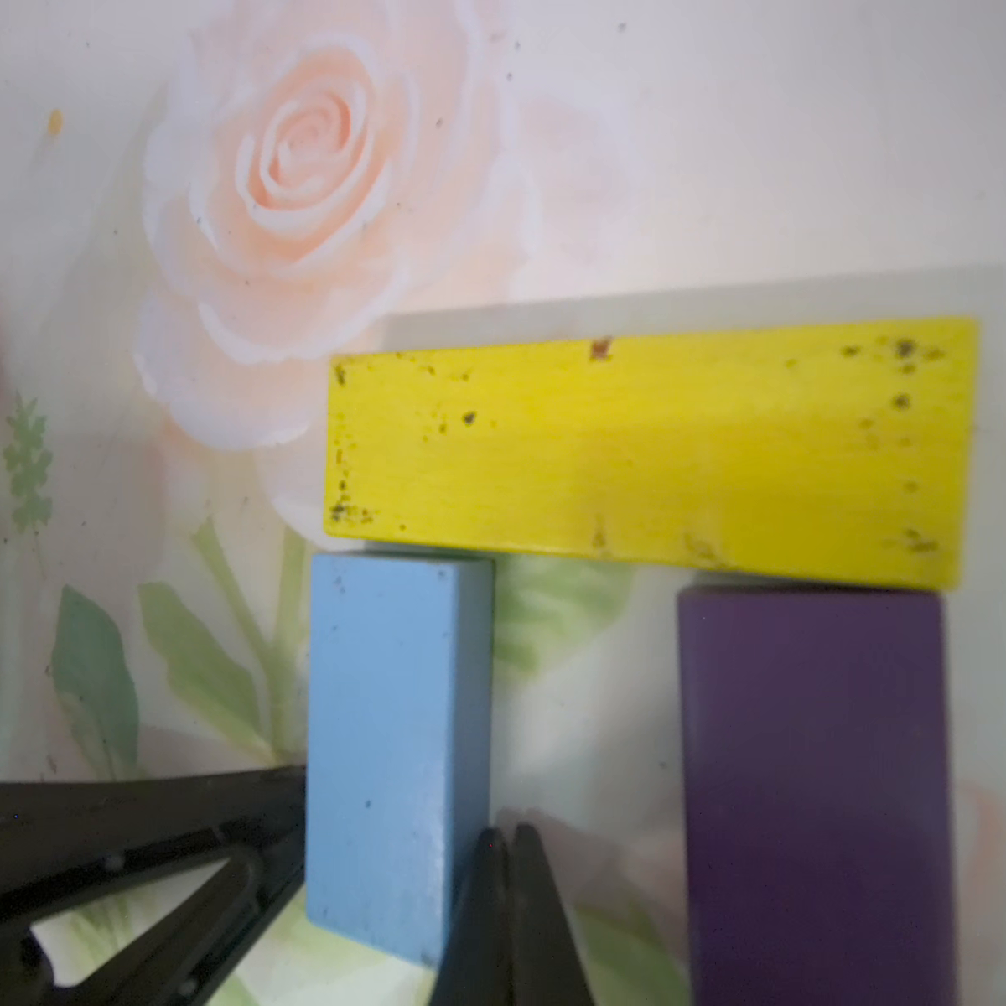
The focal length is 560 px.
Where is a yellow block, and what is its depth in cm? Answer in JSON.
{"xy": [775, 448], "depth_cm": 6.9}
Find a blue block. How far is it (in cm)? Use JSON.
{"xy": [400, 651], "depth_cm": 9.0}
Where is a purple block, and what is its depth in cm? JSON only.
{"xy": [814, 672], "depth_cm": 6.8}
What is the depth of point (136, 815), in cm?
9.5
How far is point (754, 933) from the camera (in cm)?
7.1
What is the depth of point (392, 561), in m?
0.09
